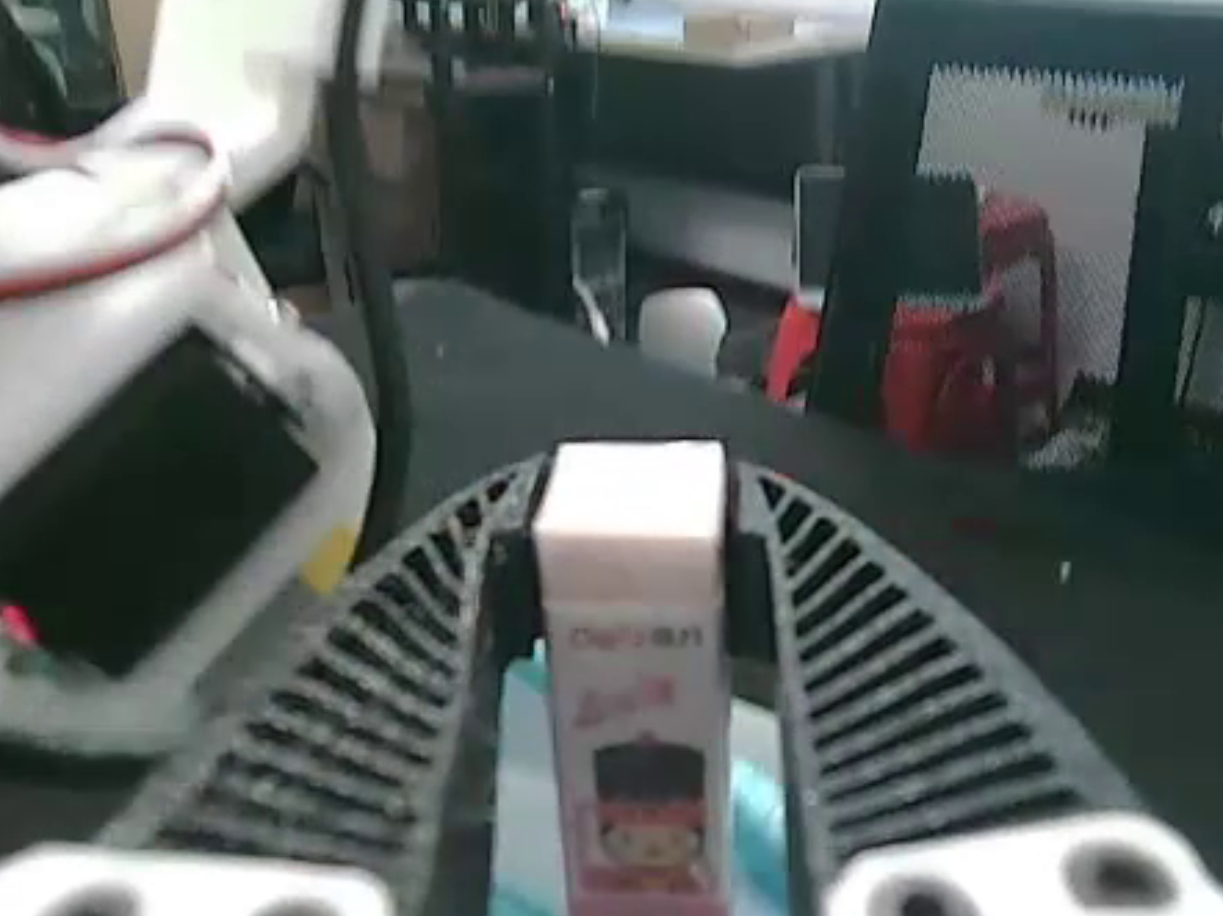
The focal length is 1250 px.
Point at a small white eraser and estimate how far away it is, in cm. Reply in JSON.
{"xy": [635, 743], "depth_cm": 12.1}
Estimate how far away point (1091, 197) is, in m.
0.56
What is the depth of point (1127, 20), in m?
0.54
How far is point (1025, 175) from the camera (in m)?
0.57
